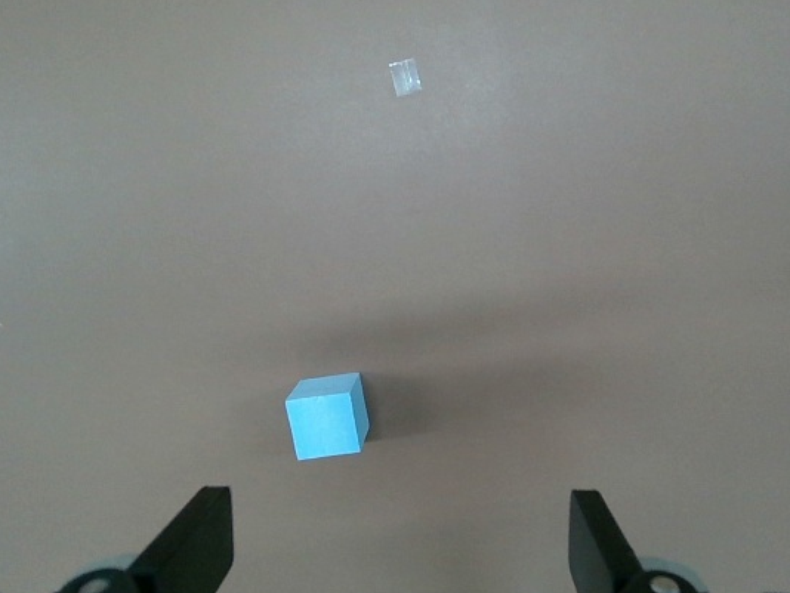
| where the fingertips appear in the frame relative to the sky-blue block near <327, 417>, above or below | Below |
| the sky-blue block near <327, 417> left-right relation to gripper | Left |
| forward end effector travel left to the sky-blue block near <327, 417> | 0.357 m |
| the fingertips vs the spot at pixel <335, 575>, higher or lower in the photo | Higher |
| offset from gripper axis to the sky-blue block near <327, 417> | 0.093 m left, 0.092 m down |
